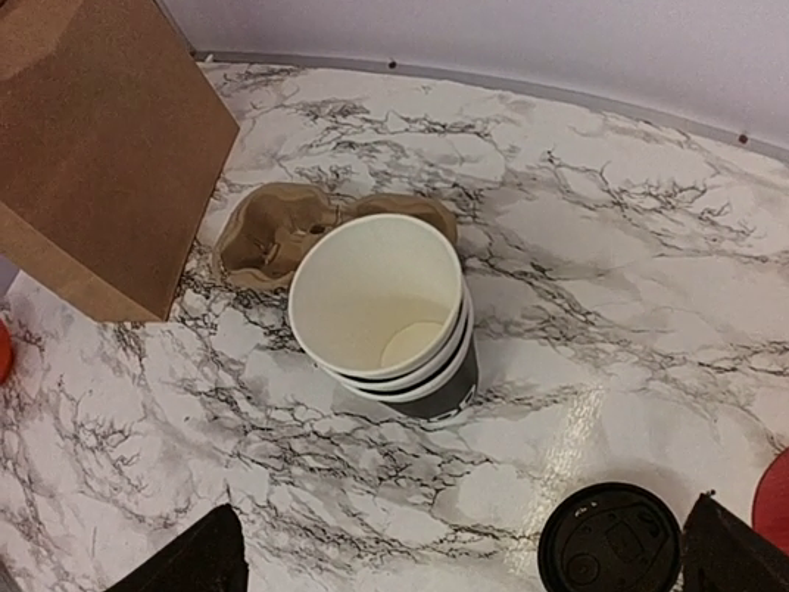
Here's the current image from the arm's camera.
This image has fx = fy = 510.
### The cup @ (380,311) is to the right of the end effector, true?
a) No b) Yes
a)

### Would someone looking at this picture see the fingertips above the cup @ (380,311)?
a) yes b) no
b)

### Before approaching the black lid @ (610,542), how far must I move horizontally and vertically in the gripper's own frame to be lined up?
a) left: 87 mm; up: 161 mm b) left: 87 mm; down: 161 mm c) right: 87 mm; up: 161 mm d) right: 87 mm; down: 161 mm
d)

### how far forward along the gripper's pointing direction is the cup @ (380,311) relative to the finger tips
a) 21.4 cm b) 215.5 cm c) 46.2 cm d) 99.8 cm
a)

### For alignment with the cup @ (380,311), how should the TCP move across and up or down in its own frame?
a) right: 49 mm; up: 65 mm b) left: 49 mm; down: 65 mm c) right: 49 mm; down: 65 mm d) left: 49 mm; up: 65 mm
b)

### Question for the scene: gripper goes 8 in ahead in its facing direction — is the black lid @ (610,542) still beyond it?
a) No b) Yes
a)

